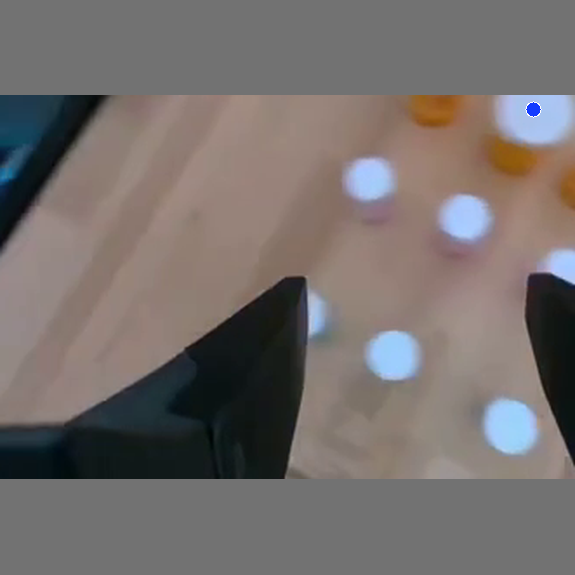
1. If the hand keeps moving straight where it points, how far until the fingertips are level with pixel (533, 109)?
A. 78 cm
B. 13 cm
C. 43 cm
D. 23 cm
D
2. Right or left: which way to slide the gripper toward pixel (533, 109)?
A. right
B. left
A
